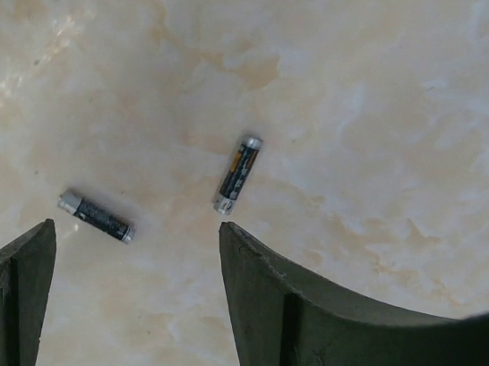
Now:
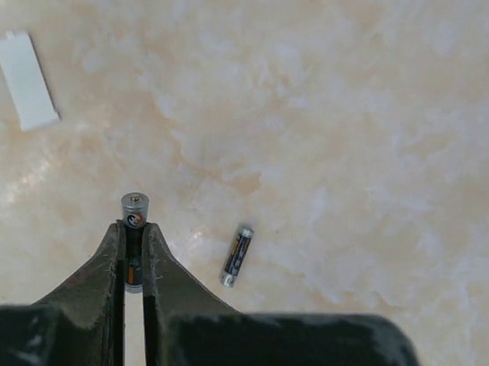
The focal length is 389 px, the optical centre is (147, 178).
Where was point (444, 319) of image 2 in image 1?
[486, 251]
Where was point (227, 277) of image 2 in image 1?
[224, 202]
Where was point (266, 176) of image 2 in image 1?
[286, 62]
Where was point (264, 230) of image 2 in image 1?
[277, 139]
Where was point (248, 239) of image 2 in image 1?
[255, 151]
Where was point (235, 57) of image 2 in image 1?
out of view
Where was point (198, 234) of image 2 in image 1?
[186, 144]
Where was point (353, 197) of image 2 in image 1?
[402, 95]
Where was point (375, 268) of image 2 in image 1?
[414, 191]
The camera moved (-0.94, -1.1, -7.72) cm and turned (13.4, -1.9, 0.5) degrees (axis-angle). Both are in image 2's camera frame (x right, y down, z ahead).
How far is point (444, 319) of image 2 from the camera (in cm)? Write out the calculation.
Same point in image 1: (486, 251)
Lens distortion: too large to triangulate
Depth by eye ≈ 28.4 cm
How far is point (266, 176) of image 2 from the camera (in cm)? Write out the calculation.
Same point in image 1: (286, 62)
Lens distortion: small
Without the rotation = (286, 62) rotated by (-13.4, 1.9, -0.5) degrees = (294, 154)
Shift in x = 294 - 266 = 28 px
Pixels from centre = 294 - 147 = 147 px
Depth = (focal length * move right - pixels from centre * move ahead) / shift = (389 * (-0.94) - 147 * (-7.72)) / 28 = (-365.66 - (-1134.84)) / 28 = 769.18 / 28 = 27.5 cm
